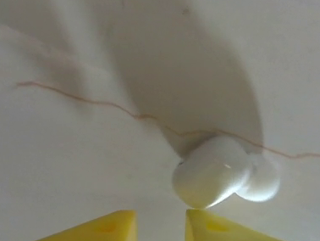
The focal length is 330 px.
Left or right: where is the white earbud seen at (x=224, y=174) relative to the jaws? right
